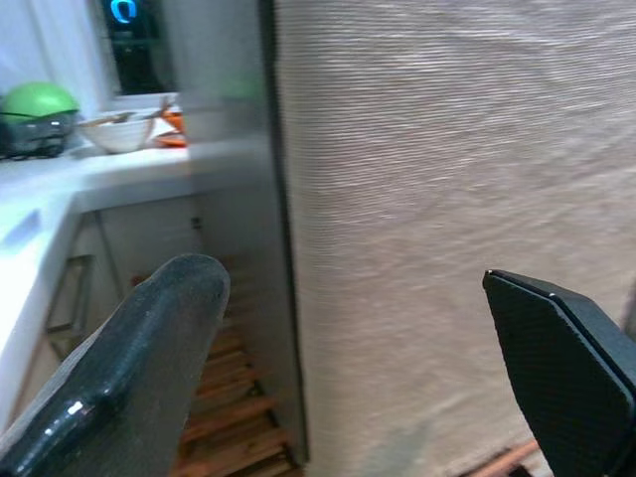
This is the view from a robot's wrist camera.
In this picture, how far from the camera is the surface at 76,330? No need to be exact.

Maybe 43 cm.

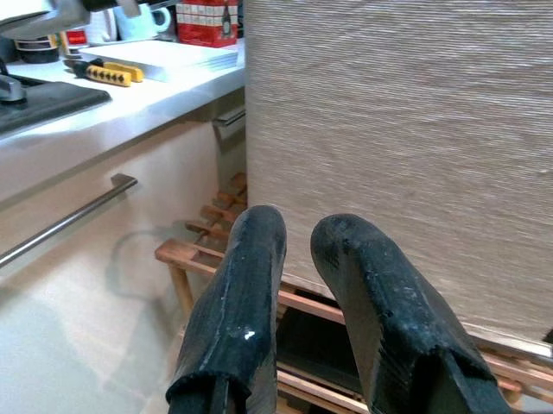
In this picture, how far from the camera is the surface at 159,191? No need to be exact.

Maybe 54 cm.

